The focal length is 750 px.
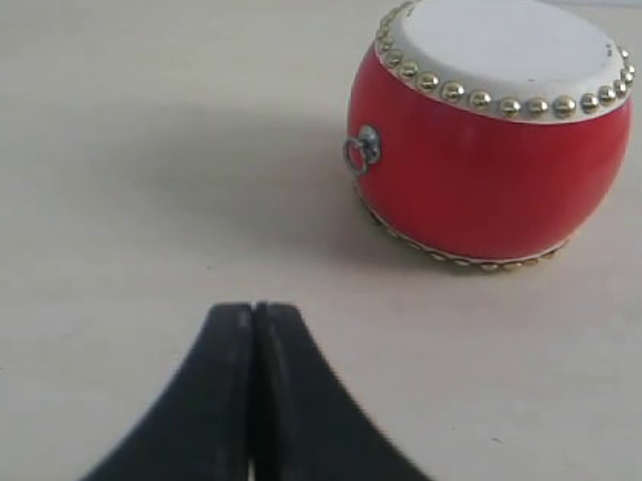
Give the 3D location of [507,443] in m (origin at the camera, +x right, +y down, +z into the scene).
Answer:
(0.075, 0.081, 0.329)

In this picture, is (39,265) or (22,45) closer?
(39,265)

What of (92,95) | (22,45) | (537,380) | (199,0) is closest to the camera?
(537,380)

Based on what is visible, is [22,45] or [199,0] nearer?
[22,45]

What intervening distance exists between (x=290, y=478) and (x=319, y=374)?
22 millimetres

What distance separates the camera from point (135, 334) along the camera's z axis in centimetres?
34.8

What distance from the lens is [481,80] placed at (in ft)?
1.112

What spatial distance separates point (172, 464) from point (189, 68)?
0.498 m

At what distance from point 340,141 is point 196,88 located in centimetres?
11.6

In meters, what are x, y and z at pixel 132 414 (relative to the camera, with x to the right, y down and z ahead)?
(-0.078, 0.071, 0.316)

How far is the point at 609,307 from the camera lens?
0.396 meters

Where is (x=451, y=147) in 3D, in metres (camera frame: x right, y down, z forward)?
(0.059, -0.042, 0.347)

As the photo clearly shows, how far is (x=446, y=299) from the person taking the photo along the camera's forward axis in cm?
38.7

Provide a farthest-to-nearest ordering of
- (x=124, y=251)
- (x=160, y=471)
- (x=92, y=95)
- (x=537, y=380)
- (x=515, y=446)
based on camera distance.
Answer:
(x=92, y=95) → (x=124, y=251) → (x=537, y=380) → (x=515, y=446) → (x=160, y=471)

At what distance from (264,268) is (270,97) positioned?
6.89 inches

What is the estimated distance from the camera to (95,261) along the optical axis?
38.0 centimetres

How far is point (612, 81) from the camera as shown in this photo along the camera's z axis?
35.7cm

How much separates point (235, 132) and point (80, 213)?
0.400 ft

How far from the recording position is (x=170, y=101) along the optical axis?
0.505 meters

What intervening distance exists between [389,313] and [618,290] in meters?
0.122

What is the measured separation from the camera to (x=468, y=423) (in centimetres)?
33.4

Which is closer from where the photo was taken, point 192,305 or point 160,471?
point 160,471

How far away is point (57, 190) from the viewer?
41.9 centimetres
